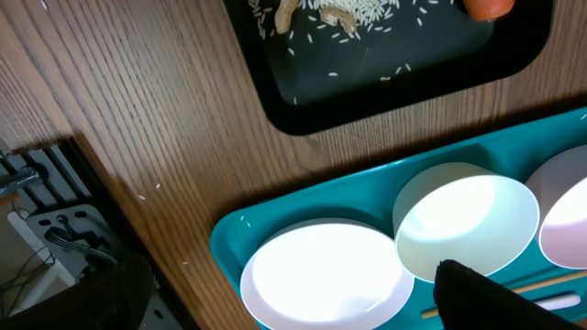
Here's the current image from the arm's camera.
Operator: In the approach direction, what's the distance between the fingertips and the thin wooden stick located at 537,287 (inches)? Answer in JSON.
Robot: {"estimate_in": 7.3}
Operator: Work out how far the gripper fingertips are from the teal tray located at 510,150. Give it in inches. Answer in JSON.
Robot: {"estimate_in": 10.5}
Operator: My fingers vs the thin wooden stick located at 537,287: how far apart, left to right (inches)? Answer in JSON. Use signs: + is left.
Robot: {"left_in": -11.5}
